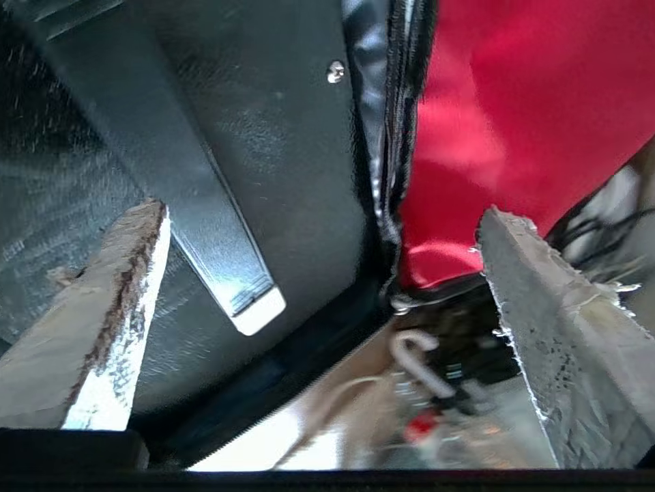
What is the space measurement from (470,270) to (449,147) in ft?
0.255

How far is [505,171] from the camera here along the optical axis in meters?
0.233

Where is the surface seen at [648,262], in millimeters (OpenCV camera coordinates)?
(659, 33, 966)

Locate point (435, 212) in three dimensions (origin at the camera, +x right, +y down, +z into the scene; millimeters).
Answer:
(57, -18, 240)

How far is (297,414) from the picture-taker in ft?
2.080

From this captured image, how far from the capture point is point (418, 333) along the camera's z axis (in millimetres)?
672

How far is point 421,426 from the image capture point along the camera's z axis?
72.1 cm

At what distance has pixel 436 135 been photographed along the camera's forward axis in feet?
0.708

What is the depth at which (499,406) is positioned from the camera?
0.603 m

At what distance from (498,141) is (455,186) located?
2.9 cm

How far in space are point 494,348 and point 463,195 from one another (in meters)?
0.608

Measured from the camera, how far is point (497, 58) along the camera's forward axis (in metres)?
0.203

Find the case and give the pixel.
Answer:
(232, 157)

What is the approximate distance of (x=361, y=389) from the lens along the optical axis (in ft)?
2.311

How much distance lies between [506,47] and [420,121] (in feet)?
0.154
